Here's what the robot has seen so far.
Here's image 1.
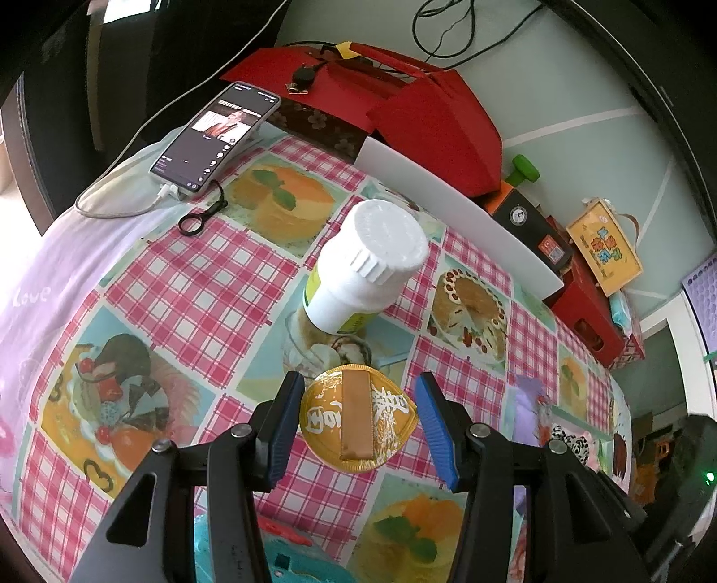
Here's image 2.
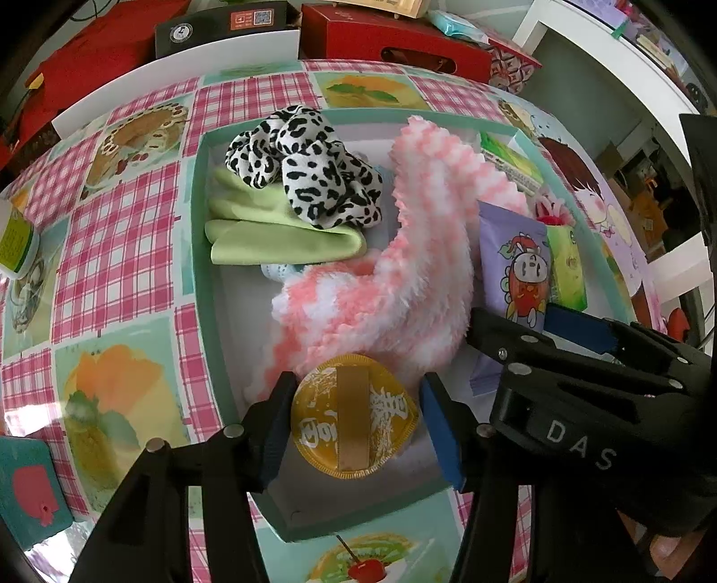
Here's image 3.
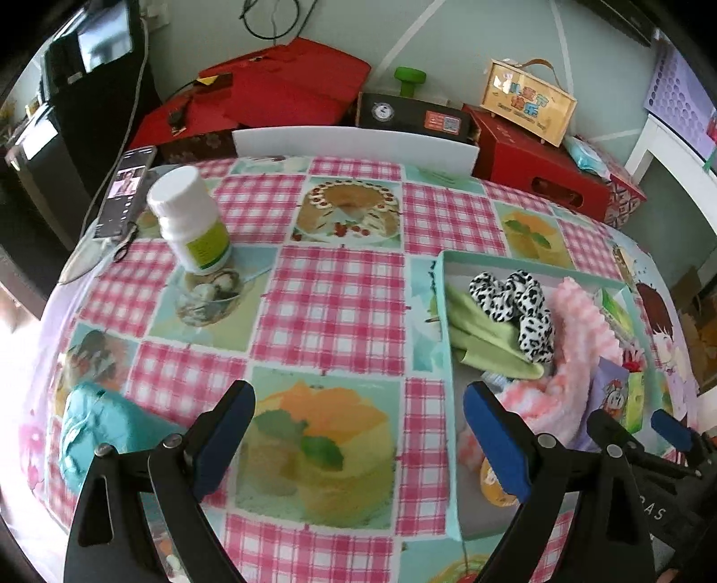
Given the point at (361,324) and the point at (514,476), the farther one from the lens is the point at (361,324).
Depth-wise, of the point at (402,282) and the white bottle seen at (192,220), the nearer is the white bottle seen at (192,220).
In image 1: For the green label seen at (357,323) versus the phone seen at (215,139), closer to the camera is the green label.
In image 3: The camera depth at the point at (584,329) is 18 cm.
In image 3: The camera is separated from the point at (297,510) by 15 cm.
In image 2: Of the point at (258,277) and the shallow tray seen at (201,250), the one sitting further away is the point at (258,277).
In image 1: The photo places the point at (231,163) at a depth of 25 cm.
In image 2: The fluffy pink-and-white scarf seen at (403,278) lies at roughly 9 cm from the camera.
